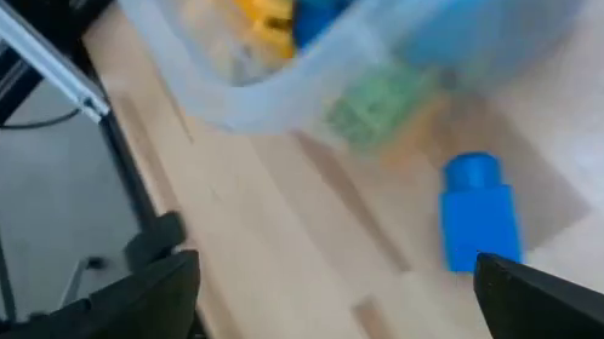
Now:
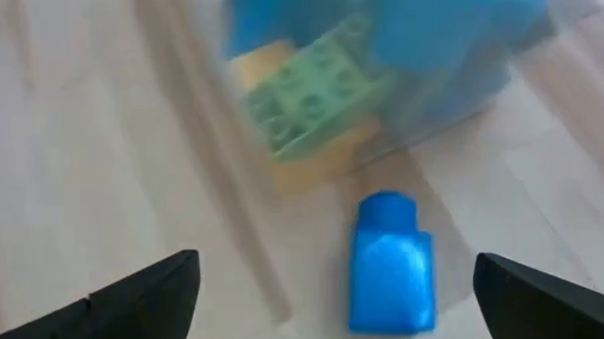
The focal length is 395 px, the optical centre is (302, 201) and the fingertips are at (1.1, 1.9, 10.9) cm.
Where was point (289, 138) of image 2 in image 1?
[367, 139]
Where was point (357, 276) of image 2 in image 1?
[449, 232]
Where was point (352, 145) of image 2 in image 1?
[428, 117]
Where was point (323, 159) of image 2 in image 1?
[404, 137]
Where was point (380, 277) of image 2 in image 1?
[469, 231]
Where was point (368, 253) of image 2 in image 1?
[456, 213]
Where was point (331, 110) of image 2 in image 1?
[394, 107]
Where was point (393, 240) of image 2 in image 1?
[478, 196]
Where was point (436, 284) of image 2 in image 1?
[521, 227]
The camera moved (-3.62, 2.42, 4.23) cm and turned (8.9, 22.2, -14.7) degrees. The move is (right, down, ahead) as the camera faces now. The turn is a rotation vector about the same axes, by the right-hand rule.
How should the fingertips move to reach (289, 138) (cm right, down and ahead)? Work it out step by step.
Same point in image 1: (367, 139)
Lens distortion: small
With the camera's turn undone = (367, 139) rotated by (-8.9, -22.2, 14.7) degrees = (219, 199)
Parallax in x = 219 - 289 = -70 px
Pixels from centre = 219 - 302 = -83 px
Depth = (focal length · move right - pixels from centre · move ahead) / parallax = (395 · (-3.62) - (-83) · 4.23) / (-70) = (-1429.9 - (-351.09)) / (-70) = -1078.81 / (-70) = 15.4 cm
Right of the camera = (x - centre x) · depth / focal length = (289 - 302) · 15.4 / 395 = -0.5 cm
Down from the camera = (y - centre y) · depth / focal length = (138 - 201) · 15.4 / 395 = -2.5 cm
Offset = (right, down, depth) - fingertips = (-0.5, -2.5, 15.4) - (1.1, 1.9, 10.9) = (-1.6, -4.4, 4.5) cm
Between the fingers? no
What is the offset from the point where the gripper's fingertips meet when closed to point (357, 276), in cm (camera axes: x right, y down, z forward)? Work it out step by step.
Same point in image 1: (449, 232)
Lens distortion: small
With the camera's turn undone = (449, 232) rotated by (-8.9, -22.2, 14.7) degrees = (273, 308)
Parallax in x = 273 - 357 = -84 px
Pixels from centre = 273 - 302 = -29 px
Depth = (focal length · move right - pixels from centre · move ahead) / parallax = (395 · (-3.62) - (-29) · 4.23) / (-84) = (-1429.9 - (-122.67)) / (-84) = -1307.23 / (-84) = 15.6 cm
Right of the camera = (x - centre x) · depth / focal length = (357 - 302) · 15.6 / 395 = 2.2 cm
Down from the camera = (y - centre y) · depth / focal length = (276 - 201) · 15.6 / 395 = 3.0 cm
Offset = (right, down, depth) - fingertips = (2.2, 3.0, 15.6) - (1.1, 1.9, 10.9) = (1.1, 1.1, 4.7) cm
Between the fingers? no
